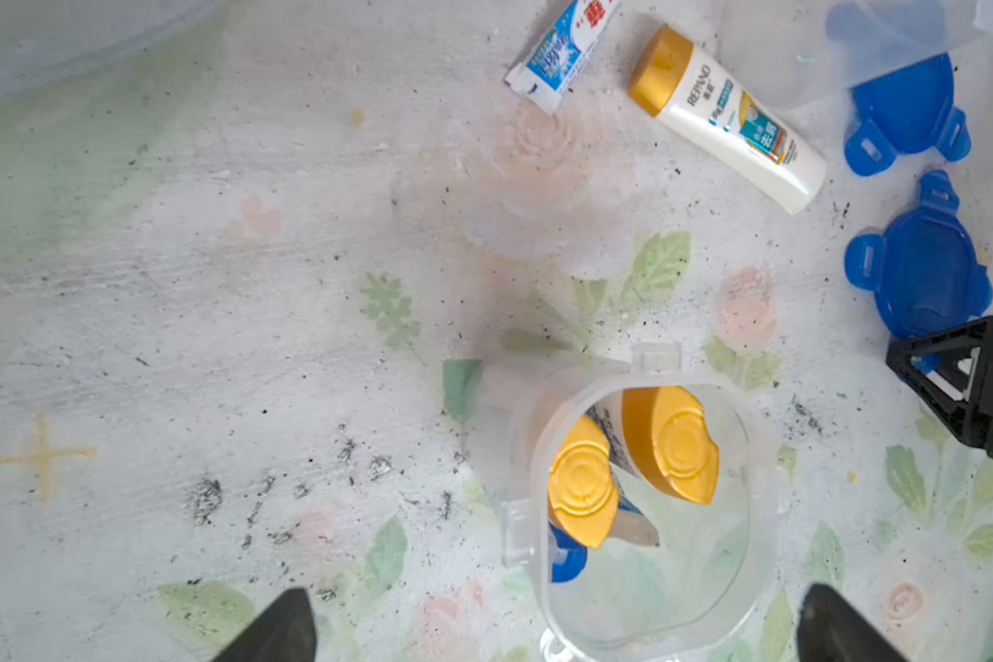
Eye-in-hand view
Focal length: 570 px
left or right the blue four-tabbed lid located at 917,267 - Right.
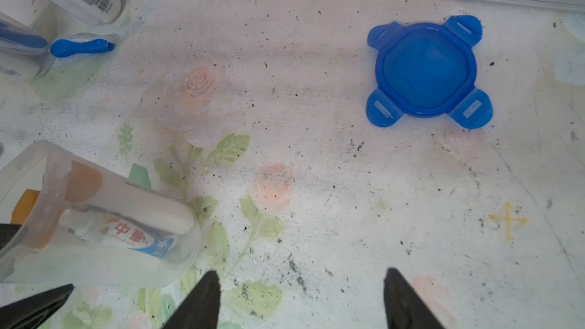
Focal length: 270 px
left or right the loose blue four-tabbed lid located at 428,72 - Right.
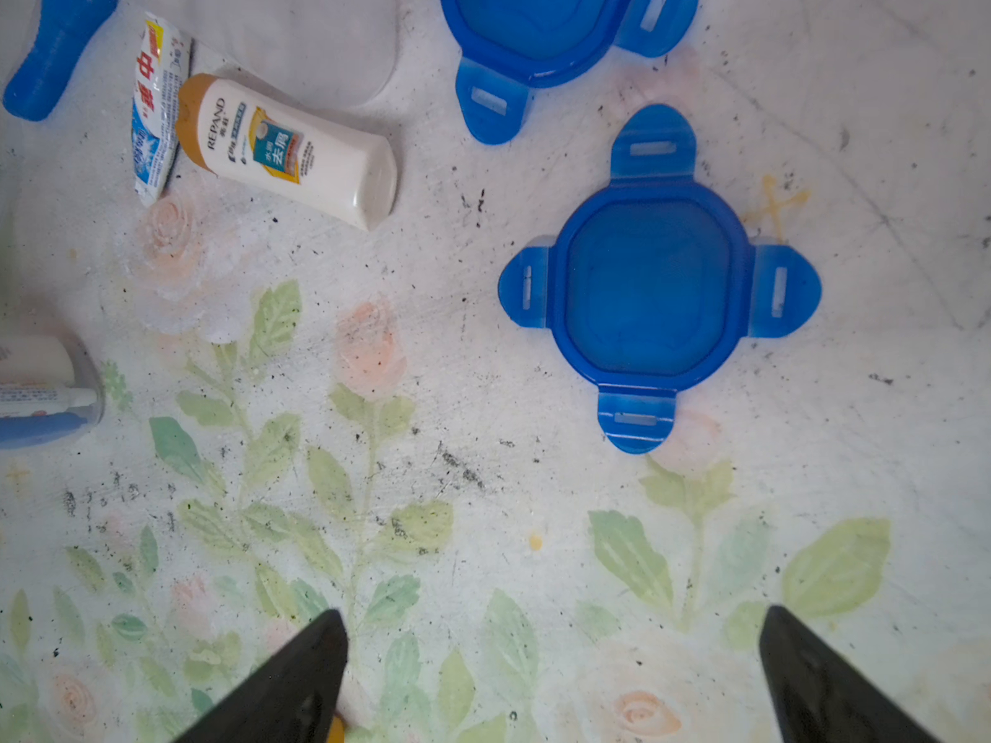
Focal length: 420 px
left or right the smooth white bottle located at 290,152 - Left.
